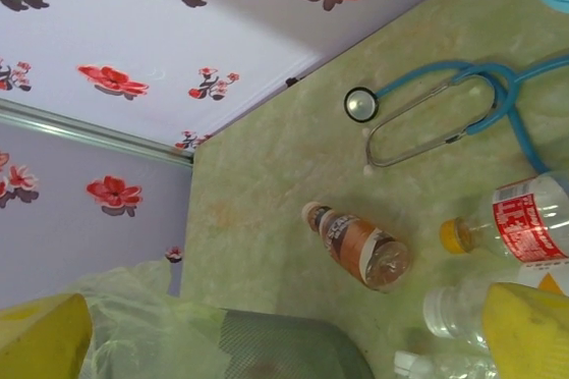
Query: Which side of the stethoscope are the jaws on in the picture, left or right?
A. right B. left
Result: B.
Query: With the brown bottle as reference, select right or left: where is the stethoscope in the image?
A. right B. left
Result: A.
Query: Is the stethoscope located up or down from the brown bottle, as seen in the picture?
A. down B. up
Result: B.
